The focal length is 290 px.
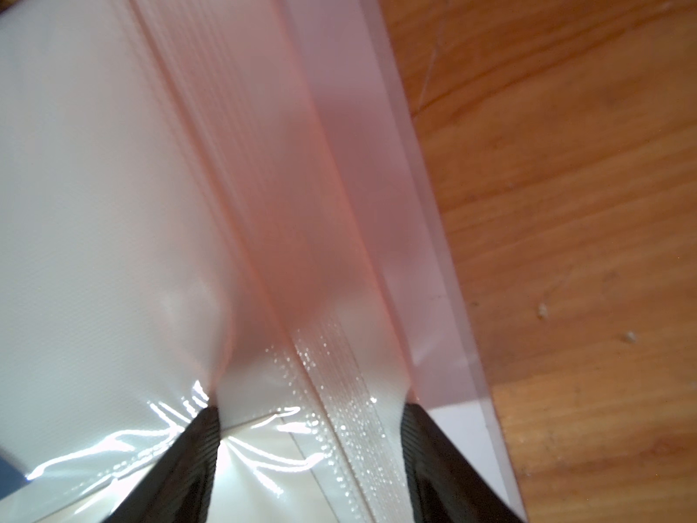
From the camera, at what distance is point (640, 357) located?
0.107m

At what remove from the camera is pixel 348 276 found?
9.2 cm

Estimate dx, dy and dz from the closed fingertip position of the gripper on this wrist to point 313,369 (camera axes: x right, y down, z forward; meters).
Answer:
(-0.001, -0.016, 0.002)

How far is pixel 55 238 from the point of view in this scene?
0.075 m

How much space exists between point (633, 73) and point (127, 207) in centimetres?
13.9

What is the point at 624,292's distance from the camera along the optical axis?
10.0cm

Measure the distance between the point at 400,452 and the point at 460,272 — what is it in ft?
0.212

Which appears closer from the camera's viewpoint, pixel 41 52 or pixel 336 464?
pixel 41 52

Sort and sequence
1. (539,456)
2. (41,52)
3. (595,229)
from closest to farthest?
1. (41,52)
2. (595,229)
3. (539,456)

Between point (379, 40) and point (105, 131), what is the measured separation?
0.076 metres

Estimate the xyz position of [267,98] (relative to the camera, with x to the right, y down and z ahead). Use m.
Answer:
(-0.022, -0.041, 0.077)

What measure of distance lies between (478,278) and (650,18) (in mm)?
71

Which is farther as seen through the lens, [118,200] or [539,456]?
[539,456]

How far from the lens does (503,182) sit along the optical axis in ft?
0.294

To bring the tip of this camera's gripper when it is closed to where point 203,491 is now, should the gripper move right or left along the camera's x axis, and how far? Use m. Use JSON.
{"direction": "left", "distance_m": 0.030}

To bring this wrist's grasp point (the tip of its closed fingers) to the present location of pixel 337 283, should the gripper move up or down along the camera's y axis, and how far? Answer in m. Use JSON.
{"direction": "up", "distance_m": 0.043}

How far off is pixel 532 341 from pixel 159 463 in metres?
0.113

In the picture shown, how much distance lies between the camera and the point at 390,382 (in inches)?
4.02

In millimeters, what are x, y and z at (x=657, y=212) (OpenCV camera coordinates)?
(86, -13, 94)

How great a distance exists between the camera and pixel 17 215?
0.072 metres

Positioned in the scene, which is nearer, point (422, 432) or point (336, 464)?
point (422, 432)

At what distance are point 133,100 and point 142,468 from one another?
4.59 inches

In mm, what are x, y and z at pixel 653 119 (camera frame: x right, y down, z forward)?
(79, -35, 87)

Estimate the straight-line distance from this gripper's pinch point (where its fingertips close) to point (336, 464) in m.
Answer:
0.024

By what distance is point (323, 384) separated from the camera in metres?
0.099

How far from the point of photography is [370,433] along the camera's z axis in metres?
0.106

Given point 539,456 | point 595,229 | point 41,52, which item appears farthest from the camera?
point 539,456
